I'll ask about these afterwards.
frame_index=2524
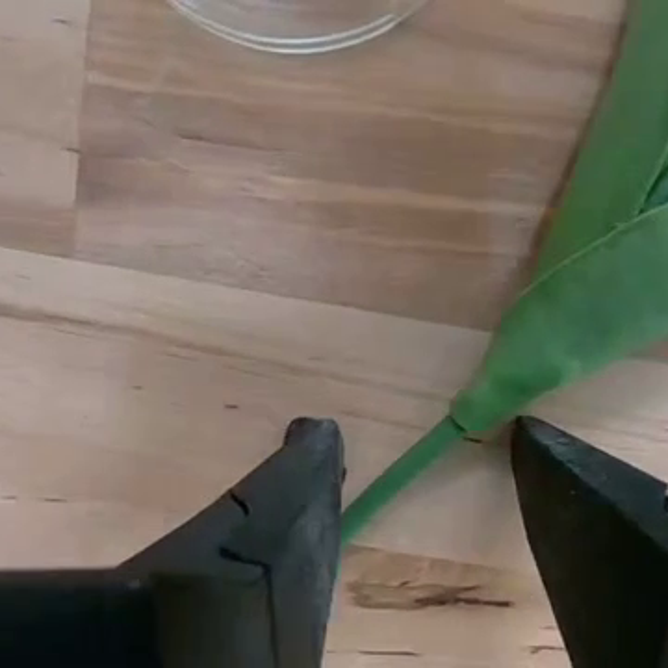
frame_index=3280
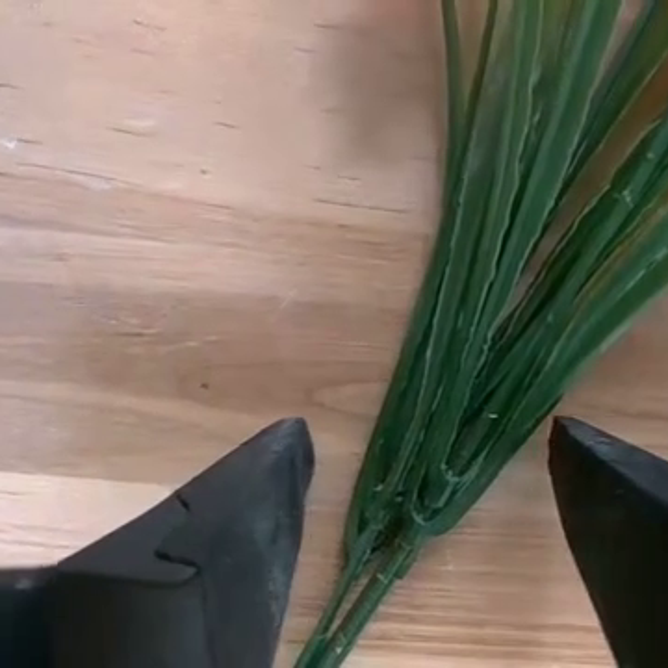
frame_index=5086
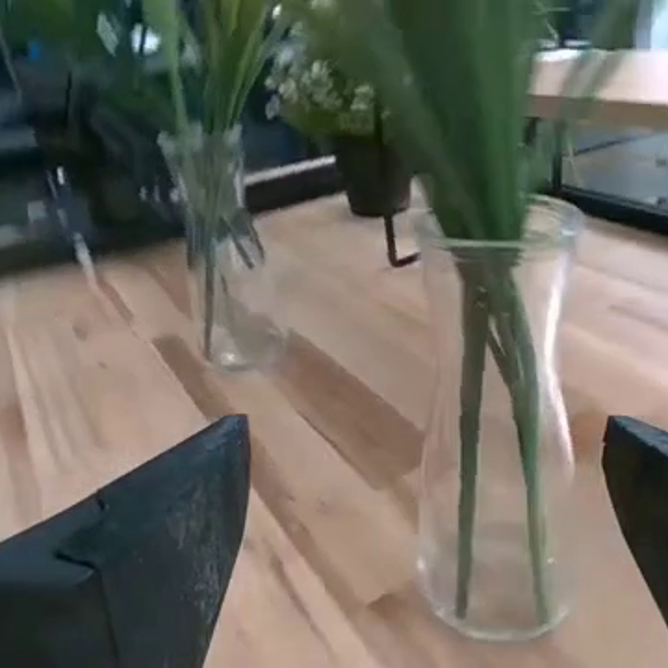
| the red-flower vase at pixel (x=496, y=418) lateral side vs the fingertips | right |
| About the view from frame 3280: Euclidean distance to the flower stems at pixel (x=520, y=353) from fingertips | 2.3 cm |
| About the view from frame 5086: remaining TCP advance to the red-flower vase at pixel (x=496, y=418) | 6.7 cm |
